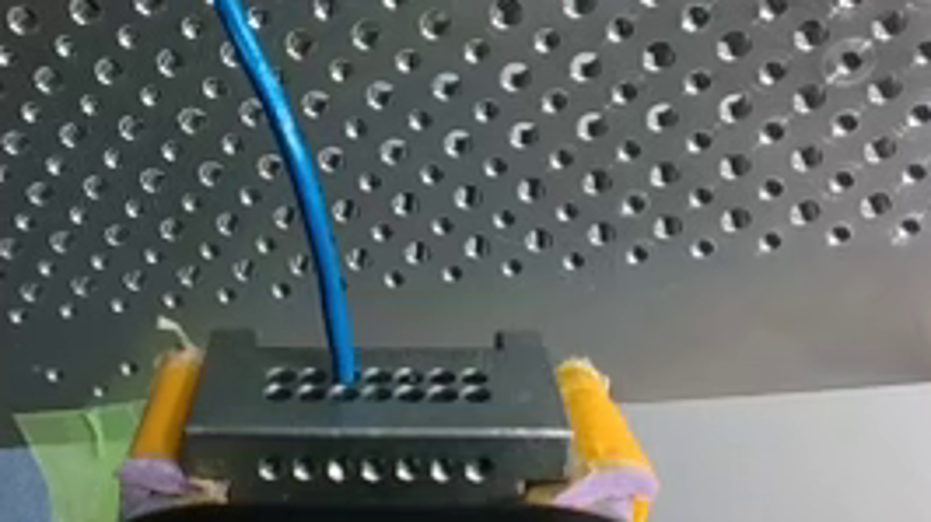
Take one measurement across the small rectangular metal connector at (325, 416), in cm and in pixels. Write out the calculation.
True size ≈ 4.2 cm
Endpoints: (194, 415), (565, 419)
Size in the image = √((565 − 194)² + (419 − 415)²) = 371 px
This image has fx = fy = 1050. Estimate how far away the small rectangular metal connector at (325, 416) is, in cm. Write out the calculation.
Distance from the camera = focal length × true size / size in the image = 1050 × 4.2 / 371 = 11.9 cm
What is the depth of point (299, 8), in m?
0.299
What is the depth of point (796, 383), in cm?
36.6
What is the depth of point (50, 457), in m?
0.429
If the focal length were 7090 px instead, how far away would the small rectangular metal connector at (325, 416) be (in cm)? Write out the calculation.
Distance from the camera = focal length × true size / size in the image = 7090 × 4.2 / 371 = 80.3 cm
